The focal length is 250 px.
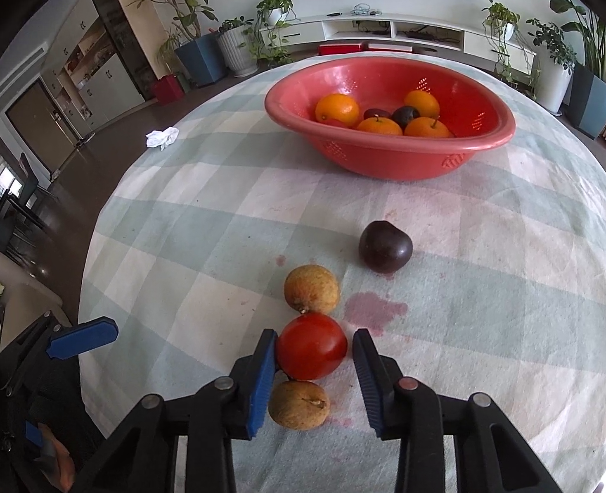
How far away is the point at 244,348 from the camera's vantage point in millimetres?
135

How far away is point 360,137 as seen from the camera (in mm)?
118

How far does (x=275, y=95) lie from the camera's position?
175 millimetres

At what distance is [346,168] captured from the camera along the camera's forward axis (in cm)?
18.0

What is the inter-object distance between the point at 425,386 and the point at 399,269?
0.080 metres

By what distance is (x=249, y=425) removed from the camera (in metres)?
0.063

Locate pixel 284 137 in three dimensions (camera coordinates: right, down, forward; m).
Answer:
(-0.019, -0.111, 0.239)

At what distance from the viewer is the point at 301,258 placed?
159 mm

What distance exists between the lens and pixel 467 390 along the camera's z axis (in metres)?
0.094

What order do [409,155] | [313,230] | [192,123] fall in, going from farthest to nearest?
1. [192,123]
2. [313,230]
3. [409,155]

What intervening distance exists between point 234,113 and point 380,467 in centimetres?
38.3

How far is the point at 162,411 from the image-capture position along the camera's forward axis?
0.197 feet

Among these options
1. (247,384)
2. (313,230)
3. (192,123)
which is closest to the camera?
(247,384)

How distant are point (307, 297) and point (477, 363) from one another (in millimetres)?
99

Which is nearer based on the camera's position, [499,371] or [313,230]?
[499,371]

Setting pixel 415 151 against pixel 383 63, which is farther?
pixel 383 63

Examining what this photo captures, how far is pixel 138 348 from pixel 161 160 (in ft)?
0.789

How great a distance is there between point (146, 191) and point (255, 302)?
0.212m

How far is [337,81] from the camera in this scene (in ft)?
0.732

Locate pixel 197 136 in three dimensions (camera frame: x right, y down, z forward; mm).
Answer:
(-136, -144, 287)

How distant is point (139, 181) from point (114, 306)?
17.2 cm

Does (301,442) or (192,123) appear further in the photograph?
(192,123)

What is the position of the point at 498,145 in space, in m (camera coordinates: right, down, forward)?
(0.111, -0.062, 0.105)
